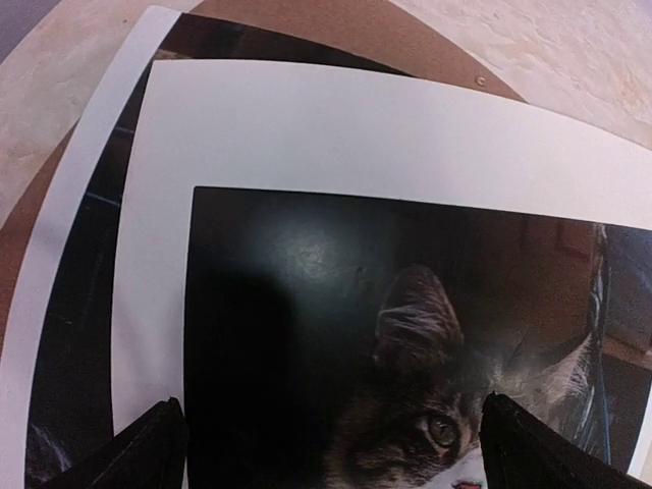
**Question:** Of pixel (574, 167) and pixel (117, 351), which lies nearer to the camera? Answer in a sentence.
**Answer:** Pixel (117, 351) is closest.

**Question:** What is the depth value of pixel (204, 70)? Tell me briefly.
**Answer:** Roughly 0.118 metres.

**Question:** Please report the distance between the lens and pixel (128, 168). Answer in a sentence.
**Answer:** I'd say 0.108 metres.

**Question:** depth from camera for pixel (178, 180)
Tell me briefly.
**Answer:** Close to 0.110 metres.

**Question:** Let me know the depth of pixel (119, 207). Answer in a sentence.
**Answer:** The camera is 0.106 metres from pixel (119, 207).

